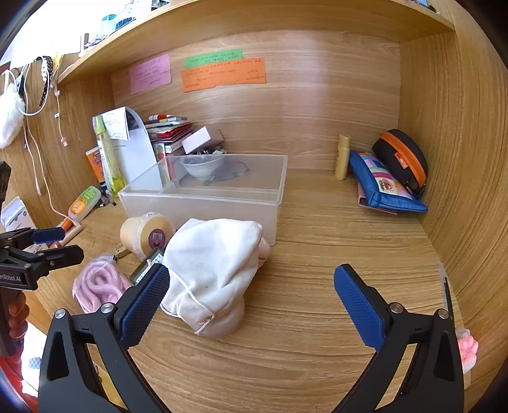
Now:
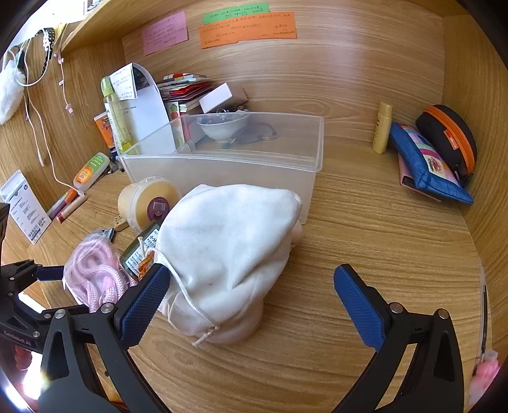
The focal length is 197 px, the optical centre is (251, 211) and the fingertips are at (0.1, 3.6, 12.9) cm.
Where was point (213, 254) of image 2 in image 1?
[206, 266]
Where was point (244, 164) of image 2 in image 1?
[222, 202]
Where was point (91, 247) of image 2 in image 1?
[100, 267]
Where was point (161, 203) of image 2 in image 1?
[158, 233]
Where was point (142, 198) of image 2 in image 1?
[145, 229]
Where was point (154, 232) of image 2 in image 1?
[158, 256]
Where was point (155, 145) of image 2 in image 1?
[146, 183]
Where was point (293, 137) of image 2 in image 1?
[262, 172]
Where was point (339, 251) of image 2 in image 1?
[302, 263]
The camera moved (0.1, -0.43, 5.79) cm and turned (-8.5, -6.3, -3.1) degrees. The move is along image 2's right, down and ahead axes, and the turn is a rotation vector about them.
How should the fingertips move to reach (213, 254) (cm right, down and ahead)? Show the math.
Match in image 1: (206, 266)
Lens distortion: too large to triangulate
Depth: about 11.1 cm
Right of the camera = (x - centre x) * depth / focal length = (213 - 251) * 11.1 / 197 = -2.1 cm
Down from the camera = (y - centre y) * depth / focal length = (254 - 211) * 11.1 / 197 = 2.4 cm
Offset = (right, down, depth) - fingertips = (-2.1, 2.4, 11.1) - (0.1, 3.6, 12.9) = (-2.2, -1.2, -1.8) cm
Between the fingers? maybe
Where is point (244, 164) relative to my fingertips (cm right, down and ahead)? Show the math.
Match in image 1: (222, 202)
Lens distortion: small
Without the rotation = (222, 202) rotated by (8.5, 6.3, 3.1) degrees = (245, 172)
Parallax in y = 172 - 164 = 8 px, too small to triangulate
Depth: about 17.6 cm
Right of the camera = (x - centre x) * depth / focal length = (244 - 251) * 17.6 / 197 = -0.6 cm
Down from the camera = (y - centre y) * depth / focal length = (164 - 211) * 17.6 / 197 = -4.2 cm
Offset = (right, down, depth) - fingertips = (-0.6, -4.2, 17.6) - (0.1, 3.6, 12.9) = (-0.7, -7.8, 4.7) cm
Between the fingers? no
